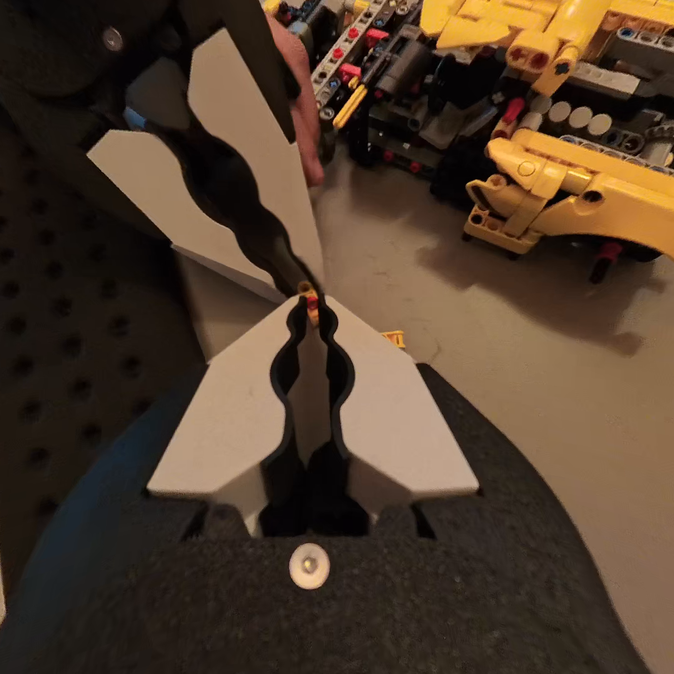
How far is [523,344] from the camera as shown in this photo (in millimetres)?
161

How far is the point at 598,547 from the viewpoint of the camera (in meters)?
0.139

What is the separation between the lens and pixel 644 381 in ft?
0.507

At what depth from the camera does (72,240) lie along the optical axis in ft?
0.533

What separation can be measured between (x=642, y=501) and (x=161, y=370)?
20.5 centimetres

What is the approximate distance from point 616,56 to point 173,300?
9.14 inches

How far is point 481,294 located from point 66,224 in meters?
0.214

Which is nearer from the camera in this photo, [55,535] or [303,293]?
[55,535]

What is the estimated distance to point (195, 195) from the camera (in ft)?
0.419

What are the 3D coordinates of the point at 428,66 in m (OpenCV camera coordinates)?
(0.042, -0.127, 0.159)

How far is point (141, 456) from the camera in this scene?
0.068 m

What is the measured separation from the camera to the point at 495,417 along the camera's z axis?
153 mm

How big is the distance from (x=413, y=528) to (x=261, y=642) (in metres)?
0.028

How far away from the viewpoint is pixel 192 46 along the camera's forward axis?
0.109 m

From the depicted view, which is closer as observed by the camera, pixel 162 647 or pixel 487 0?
pixel 162 647

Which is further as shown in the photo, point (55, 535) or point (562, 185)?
point (562, 185)

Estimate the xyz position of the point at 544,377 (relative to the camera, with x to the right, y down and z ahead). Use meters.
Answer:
(0.092, 0.018, 0.157)

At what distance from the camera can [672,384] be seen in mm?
154

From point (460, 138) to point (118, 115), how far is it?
0.474ft

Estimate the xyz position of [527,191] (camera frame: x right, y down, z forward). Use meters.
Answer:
(0.073, -0.057, 0.136)

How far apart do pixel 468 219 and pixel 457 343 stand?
5.8 centimetres
